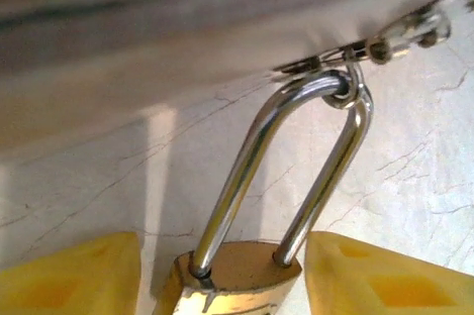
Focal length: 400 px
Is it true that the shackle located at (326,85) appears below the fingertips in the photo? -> no
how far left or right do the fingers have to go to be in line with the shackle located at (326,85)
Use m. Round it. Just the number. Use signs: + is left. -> -0.02
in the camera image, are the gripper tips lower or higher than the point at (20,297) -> higher
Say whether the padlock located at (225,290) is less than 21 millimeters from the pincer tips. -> yes
